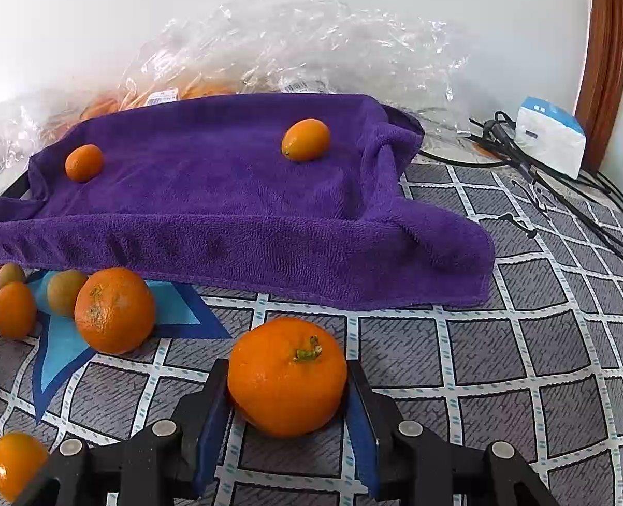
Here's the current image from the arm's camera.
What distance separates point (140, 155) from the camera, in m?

0.264 m.

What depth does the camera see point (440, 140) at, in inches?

11.4 in.

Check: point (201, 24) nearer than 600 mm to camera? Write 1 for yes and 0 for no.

1

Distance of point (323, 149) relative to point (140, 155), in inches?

6.9 in.

